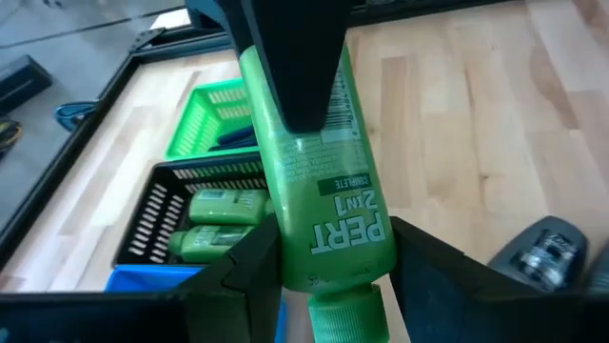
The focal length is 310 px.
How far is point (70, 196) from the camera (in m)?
0.415
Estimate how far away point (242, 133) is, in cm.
37.5
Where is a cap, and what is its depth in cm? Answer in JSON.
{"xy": [347, 311], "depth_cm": 8.7}
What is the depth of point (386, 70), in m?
0.396
